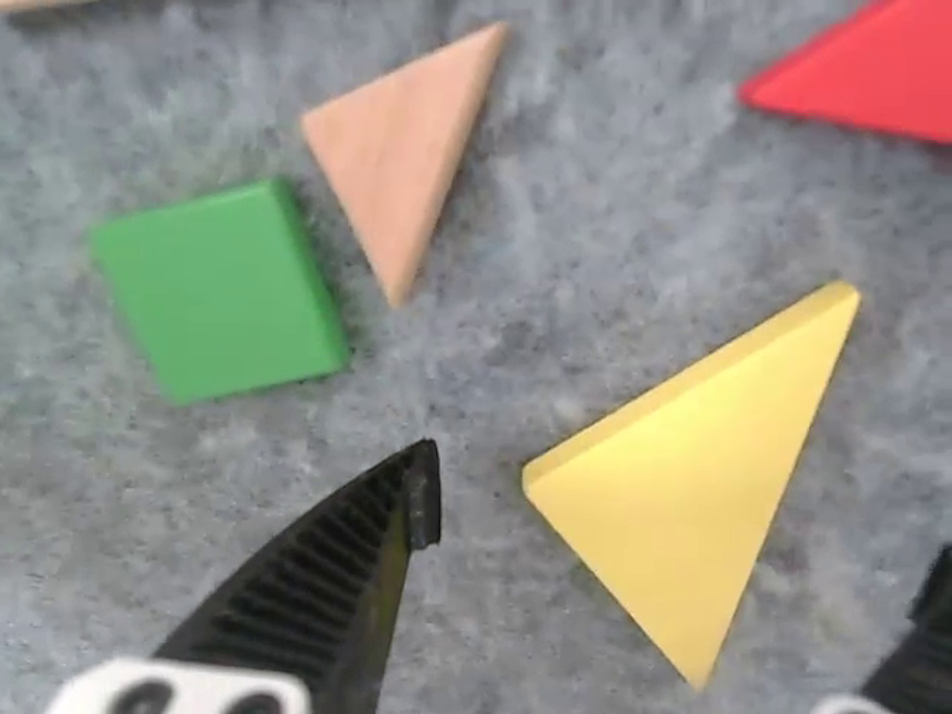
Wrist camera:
Input: The camera defines the axes x right, y down, z forward. What's the position of the green wooden square relative to it in m?
Output: (-0.047, -0.011, 0.119)
